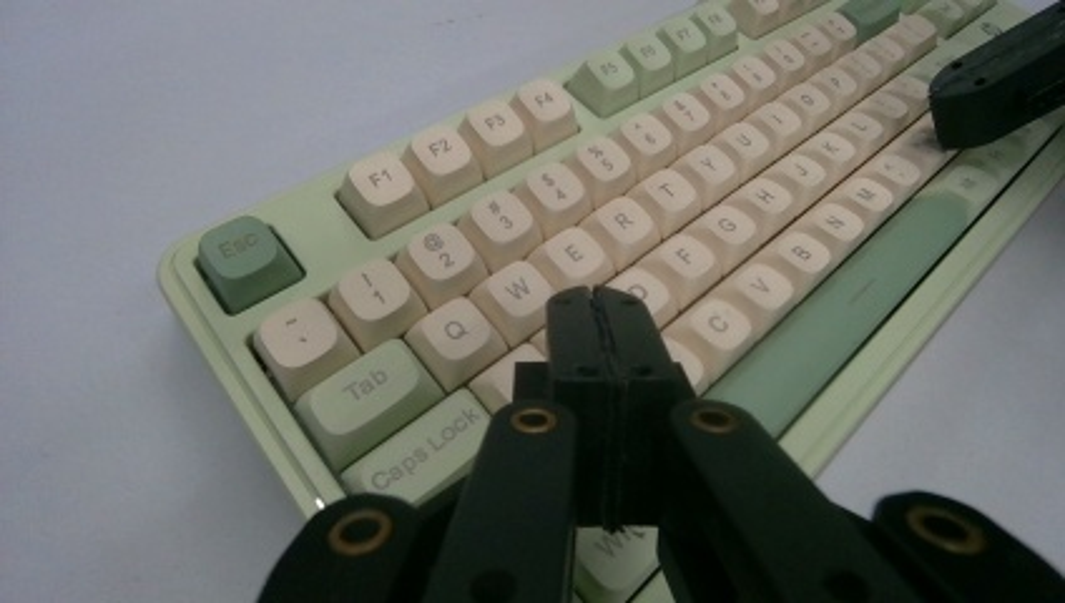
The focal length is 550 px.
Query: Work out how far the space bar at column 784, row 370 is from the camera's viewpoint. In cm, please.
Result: About 13.3 centimeters.
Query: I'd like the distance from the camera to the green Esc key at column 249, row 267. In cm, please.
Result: About 12.5 centimeters.
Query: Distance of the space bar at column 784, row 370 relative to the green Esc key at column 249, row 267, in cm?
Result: About 12.9 centimeters.
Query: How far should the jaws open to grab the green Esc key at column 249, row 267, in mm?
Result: About 19 millimeters.
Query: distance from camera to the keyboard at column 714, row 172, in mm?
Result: About 165 millimeters.
